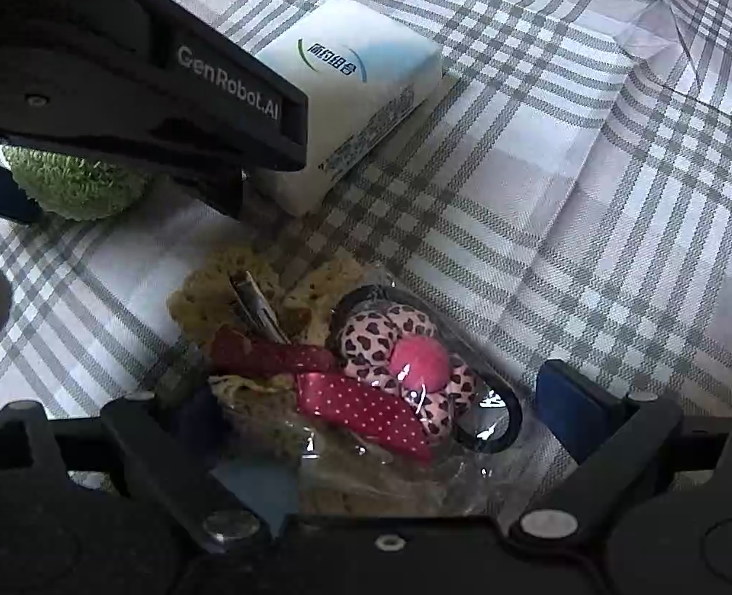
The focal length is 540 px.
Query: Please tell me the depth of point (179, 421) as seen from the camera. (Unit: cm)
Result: ~9.9 cm
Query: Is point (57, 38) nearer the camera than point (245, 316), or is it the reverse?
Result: Point (57, 38)
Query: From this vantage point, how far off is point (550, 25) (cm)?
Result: ~19.3 cm
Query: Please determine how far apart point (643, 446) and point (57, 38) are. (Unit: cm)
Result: ~10.5 cm
